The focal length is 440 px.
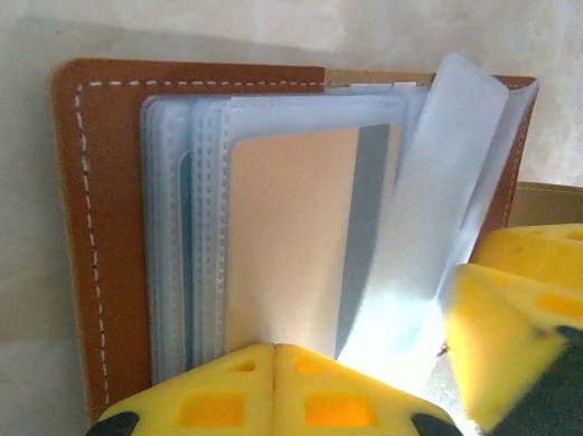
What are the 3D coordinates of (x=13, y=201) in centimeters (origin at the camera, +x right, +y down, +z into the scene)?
(-4.3, -0.2, 6.5)

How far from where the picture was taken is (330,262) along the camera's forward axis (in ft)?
0.337

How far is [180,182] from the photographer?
70 mm

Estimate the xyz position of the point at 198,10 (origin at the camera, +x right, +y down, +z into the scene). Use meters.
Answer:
(-0.017, -0.038, 0.079)

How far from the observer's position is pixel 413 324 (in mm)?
139

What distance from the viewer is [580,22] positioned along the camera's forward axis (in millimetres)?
222

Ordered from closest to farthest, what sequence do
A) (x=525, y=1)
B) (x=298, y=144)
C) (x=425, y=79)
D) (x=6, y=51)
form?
(x=6, y=51) → (x=298, y=144) → (x=425, y=79) → (x=525, y=1)

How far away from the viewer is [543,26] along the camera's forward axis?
0.190m

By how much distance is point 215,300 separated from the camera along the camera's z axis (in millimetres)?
79

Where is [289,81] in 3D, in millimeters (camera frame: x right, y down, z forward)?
(-1, -29, 93)

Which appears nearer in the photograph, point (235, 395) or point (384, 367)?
point (235, 395)

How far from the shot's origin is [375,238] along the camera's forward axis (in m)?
0.116

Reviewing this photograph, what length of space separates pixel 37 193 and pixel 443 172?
101 mm

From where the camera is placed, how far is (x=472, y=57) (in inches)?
6.04

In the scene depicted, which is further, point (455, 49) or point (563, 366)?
point (455, 49)

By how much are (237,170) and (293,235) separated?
0.072ft

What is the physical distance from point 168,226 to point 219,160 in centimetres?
1.4

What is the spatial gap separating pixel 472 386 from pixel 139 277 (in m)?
0.087

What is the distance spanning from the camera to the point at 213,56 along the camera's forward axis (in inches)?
3.28

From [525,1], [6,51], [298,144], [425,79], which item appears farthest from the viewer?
[525,1]

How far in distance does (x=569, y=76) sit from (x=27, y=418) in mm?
264

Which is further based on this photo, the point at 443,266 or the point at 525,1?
the point at 525,1

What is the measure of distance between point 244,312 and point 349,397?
2.5cm
